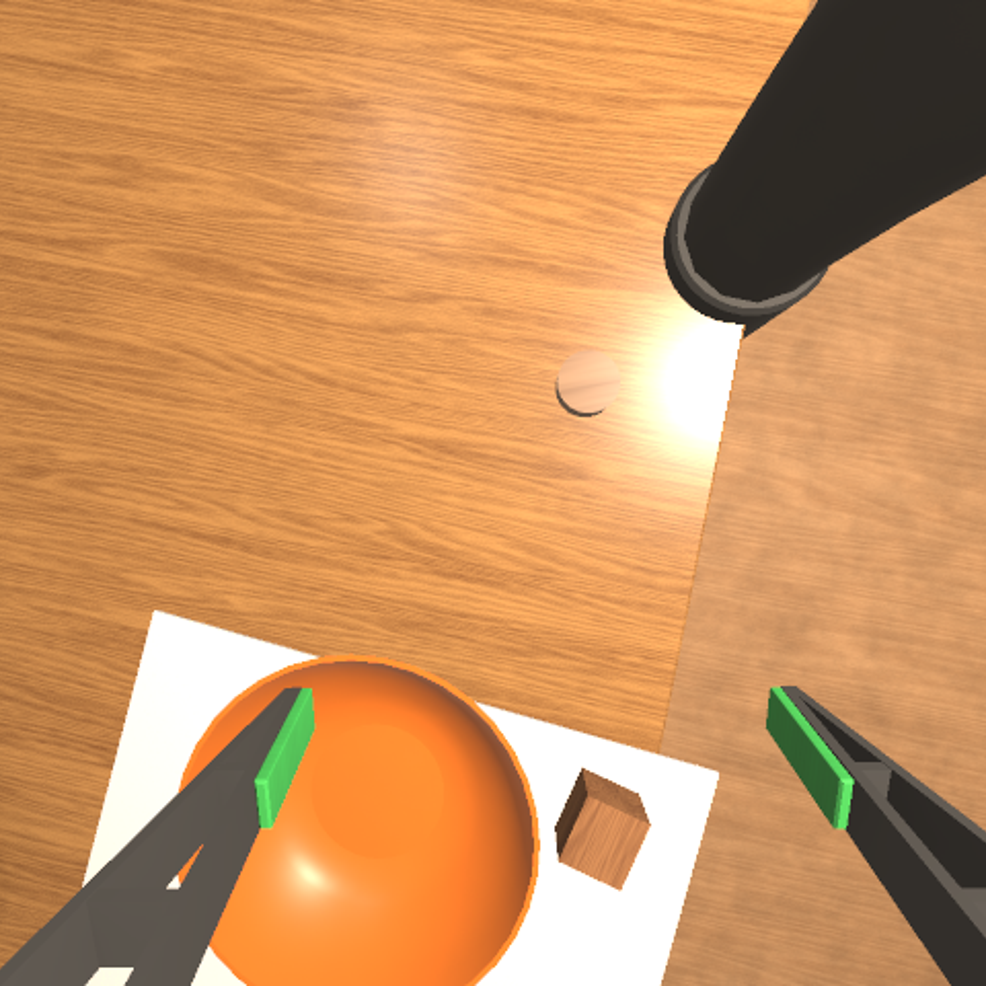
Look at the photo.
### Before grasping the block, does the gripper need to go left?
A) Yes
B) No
B

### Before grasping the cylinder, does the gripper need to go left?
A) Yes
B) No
B

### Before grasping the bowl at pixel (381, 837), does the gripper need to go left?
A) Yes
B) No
A

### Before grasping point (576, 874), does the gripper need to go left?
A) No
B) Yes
A

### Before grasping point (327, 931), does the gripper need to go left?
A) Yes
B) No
A

